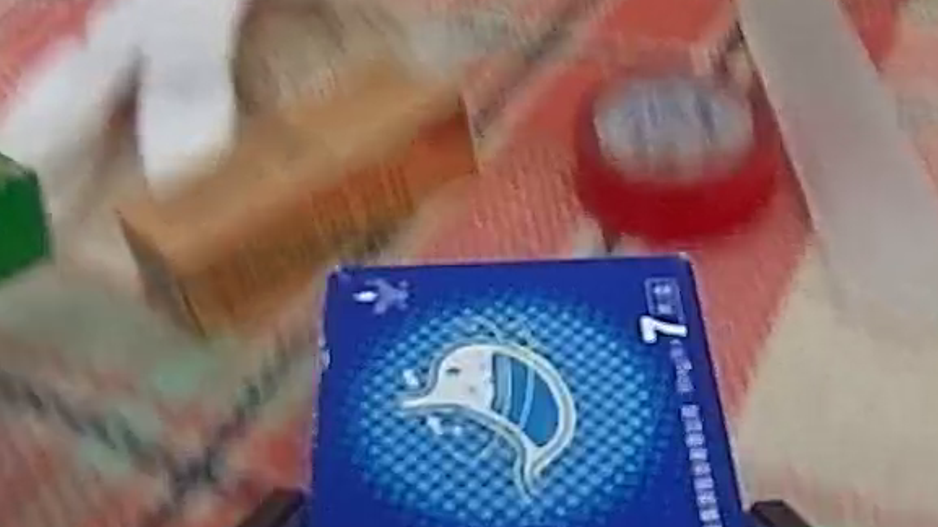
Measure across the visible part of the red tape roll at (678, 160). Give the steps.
Real size ≈ 4.6 cm
Edges: (576, 158), (781, 158)
Apparent size = 781 - 576 = 205 px
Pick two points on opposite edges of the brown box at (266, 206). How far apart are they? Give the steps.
Real size ≈ 8.4 cm
Edges: (145, 280), (457, 91)
Apparent size = √((457 - 145)² + (280 - 91)²) = 365 px
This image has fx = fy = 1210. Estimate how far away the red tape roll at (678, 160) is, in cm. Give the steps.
Depth = focal length · real size / apparent size = 1210 · 4.6 / 205 = 27.2 cm
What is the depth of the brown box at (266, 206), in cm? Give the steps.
Depth = focal length · real size / apparent size = 1210 · 8.4 / 365 = 27.8 cm
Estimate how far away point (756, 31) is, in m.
0.324
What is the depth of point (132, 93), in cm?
31.6
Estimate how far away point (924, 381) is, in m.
0.229
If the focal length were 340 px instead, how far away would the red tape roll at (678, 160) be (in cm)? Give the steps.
Depth = focal length · real size / apparent size = 340 · 4.6 / 205 = 7.6 cm
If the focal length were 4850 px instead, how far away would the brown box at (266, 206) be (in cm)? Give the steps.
Depth = focal length · real size / apparent size = 4850 · 8.4 / 365 = 111.6 cm
